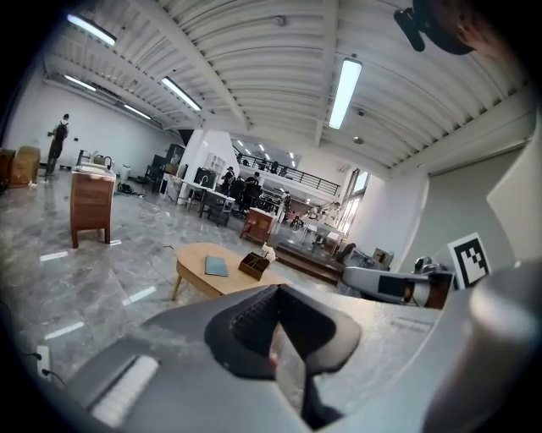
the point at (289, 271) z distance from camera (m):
2.1
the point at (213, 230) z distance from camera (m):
2.7
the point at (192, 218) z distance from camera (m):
2.8
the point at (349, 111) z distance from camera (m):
1.4
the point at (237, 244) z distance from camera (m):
2.4
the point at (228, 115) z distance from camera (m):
2.7
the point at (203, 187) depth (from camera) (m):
3.2
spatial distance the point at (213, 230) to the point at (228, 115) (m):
3.0
